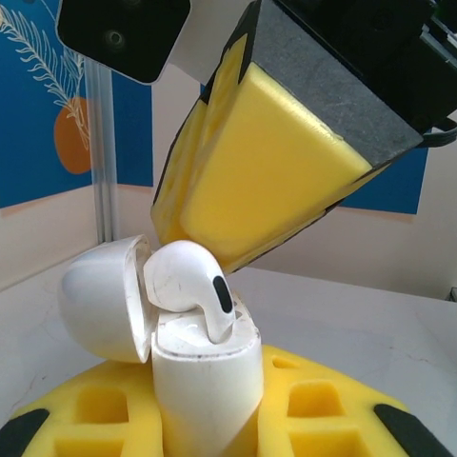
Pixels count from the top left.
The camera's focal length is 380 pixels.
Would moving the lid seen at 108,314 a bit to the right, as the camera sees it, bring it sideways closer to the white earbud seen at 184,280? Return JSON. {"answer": "yes"}
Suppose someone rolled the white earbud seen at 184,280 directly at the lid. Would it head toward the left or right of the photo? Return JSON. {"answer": "left"}
